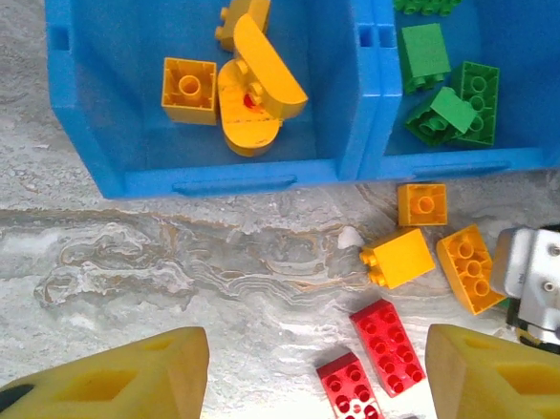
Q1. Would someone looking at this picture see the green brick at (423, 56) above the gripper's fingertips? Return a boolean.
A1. True

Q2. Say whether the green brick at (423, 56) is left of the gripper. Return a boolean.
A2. False

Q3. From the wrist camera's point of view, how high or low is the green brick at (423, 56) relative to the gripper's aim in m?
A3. up: 0.052

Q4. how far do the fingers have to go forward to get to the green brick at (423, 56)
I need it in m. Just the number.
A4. 0.230

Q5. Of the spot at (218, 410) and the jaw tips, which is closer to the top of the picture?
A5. The jaw tips

